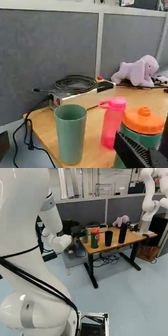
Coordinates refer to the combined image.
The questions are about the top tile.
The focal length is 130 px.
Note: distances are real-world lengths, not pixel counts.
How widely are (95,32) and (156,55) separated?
2.863ft

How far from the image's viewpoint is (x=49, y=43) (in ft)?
2.18

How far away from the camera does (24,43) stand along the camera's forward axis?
582mm

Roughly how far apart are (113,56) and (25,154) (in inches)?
33.70

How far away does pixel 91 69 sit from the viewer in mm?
910

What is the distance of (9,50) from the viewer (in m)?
0.55

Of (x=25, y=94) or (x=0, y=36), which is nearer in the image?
(x=0, y=36)

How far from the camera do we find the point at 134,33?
1.11 m

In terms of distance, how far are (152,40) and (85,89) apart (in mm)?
985

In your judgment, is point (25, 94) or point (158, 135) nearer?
point (158, 135)

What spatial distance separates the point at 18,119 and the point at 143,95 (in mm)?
733

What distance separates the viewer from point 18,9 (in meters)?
0.54

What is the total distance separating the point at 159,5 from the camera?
1.46m

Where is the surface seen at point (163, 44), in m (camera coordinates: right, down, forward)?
(0.749, -0.359, 1.482)

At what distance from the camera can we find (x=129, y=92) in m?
0.90

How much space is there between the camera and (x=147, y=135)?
24.0 centimetres

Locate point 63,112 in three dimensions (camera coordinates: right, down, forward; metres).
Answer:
(-0.058, 0.084, 0.380)

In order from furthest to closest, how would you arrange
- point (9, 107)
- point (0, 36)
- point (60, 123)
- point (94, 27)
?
point (94, 27) → point (9, 107) → point (0, 36) → point (60, 123)

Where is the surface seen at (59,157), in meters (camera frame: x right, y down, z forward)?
(-0.074, 0.227, 0.379)

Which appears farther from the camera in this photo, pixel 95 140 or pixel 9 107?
pixel 9 107

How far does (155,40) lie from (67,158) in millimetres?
1344

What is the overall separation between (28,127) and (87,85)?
0.34 m

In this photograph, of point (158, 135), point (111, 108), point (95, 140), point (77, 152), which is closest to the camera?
point (158, 135)
